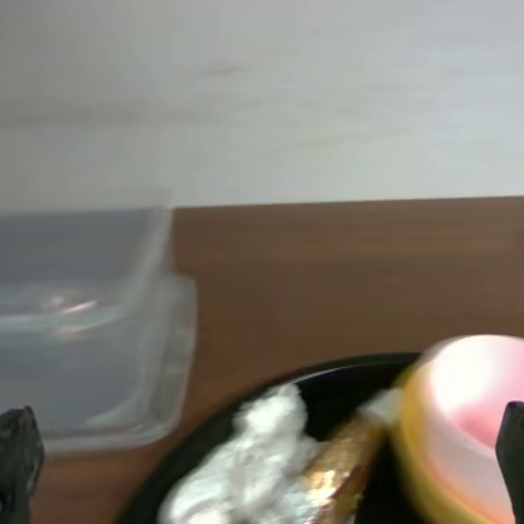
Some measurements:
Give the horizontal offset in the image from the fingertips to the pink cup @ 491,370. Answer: right 10.4 cm
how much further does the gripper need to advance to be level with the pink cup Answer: 10.7 cm
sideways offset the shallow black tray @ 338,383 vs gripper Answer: right 4.5 cm
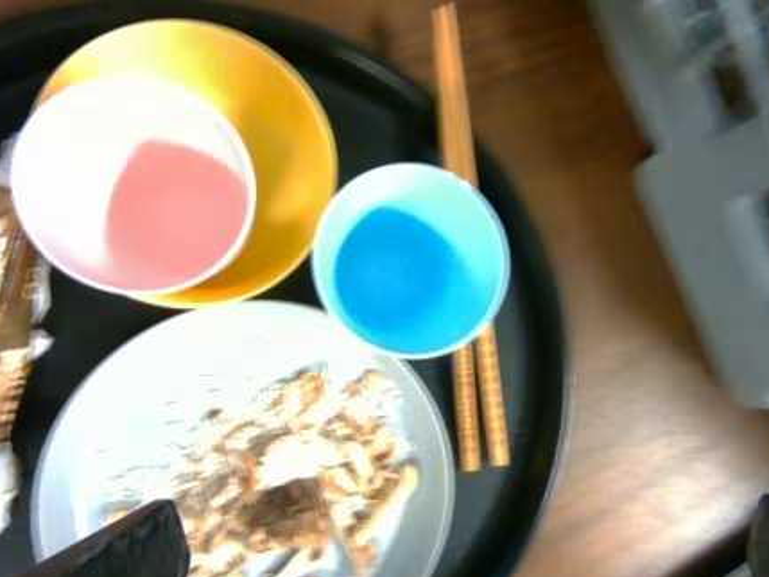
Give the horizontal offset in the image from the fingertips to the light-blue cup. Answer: left 3.3 cm
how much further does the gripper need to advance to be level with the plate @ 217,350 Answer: 17.5 cm
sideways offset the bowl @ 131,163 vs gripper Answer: left 14.5 cm
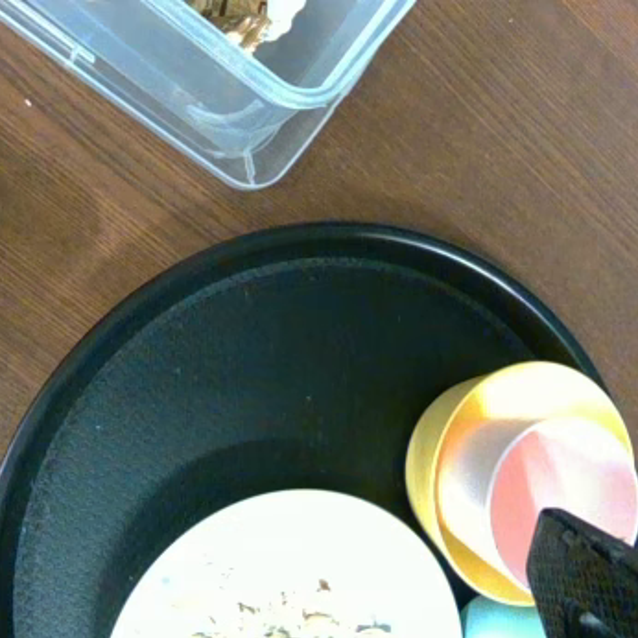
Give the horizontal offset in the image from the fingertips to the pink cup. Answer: right 11.8 cm
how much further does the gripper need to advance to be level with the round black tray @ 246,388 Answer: 19.3 cm
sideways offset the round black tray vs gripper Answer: right 0.1 cm
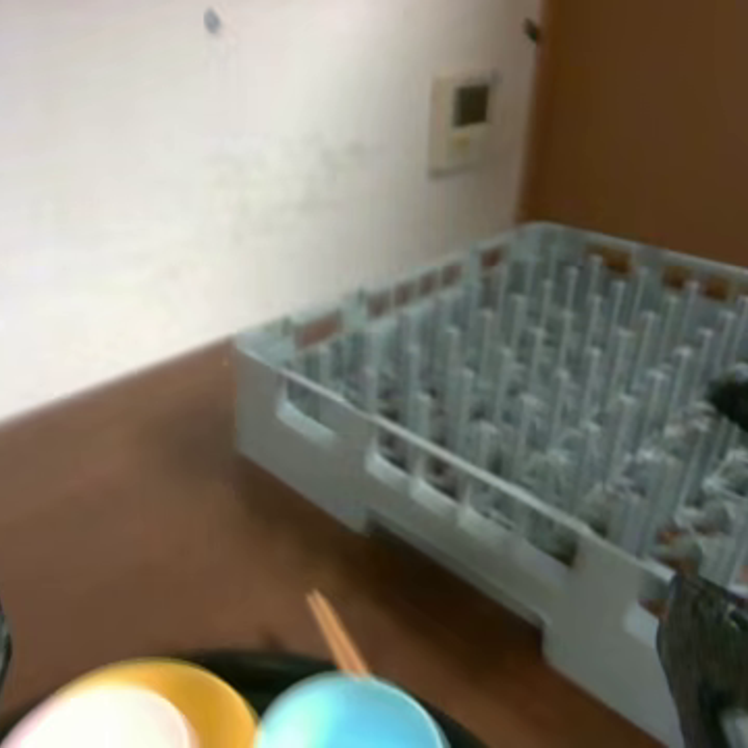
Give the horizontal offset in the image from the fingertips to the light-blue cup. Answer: right 0.3 cm
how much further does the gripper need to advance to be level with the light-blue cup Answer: 13.4 cm
